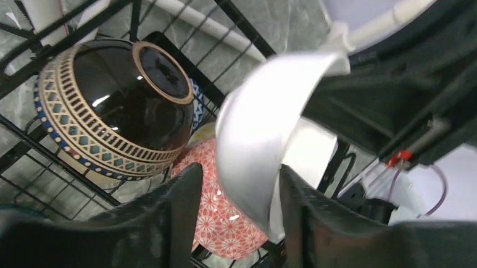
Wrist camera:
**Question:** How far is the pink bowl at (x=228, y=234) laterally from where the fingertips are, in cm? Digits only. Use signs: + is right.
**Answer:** -1.2

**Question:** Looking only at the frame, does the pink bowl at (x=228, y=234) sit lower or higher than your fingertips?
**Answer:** lower

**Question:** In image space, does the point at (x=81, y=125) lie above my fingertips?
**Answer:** yes

